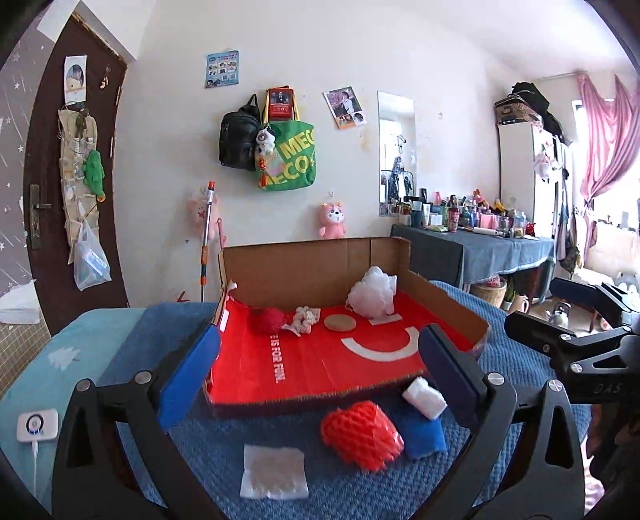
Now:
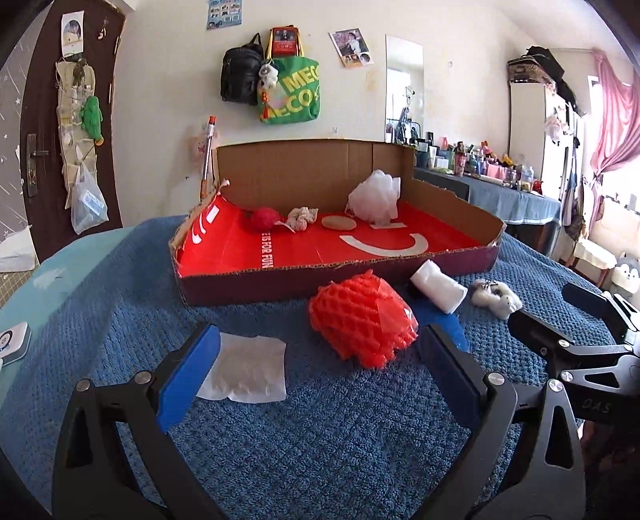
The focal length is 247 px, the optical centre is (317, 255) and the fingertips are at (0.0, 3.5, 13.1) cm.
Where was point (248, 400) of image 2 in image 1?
[281, 497]
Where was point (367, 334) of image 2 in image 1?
[365, 453]
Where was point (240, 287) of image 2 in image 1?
[263, 410]
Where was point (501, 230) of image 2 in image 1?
[486, 327]
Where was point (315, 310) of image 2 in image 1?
[326, 433]
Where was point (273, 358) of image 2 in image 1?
[296, 467]
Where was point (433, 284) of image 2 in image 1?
[420, 399]
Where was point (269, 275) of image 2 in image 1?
[286, 402]
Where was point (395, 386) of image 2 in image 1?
[386, 480]
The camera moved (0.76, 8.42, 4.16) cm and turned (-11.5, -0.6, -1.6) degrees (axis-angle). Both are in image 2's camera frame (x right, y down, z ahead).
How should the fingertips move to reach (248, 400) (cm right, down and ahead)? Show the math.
In image 1: (281, 497)
Lens distortion: too large to triangulate
Depth ≈ 12.6 cm
Right of the camera ≈ -4.2 cm
Down from the camera ≈ 8.7 cm
From the fingertips = (right, down, depth) - fingertips = (-4.2, 8.7, 12.6) - (0.0, 3.5, 13.1) = (-4.2, 5.2, -0.5) cm
Would the fingertips close on that exact spot? no
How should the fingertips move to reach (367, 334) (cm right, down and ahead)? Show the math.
In image 1: (365, 453)
Lens distortion: too large to triangulate
Depth ≈ 14.1 cm
Right of the camera ≈ 3.0 cm
Down from the camera ≈ 4.7 cm
From the fingertips = (right, down, depth) - fingertips = (3.0, 4.7, 14.1) - (0.0, 3.5, 13.1) = (3.0, 1.2, 1.0) cm
Would the fingertips close on that exact spot? maybe
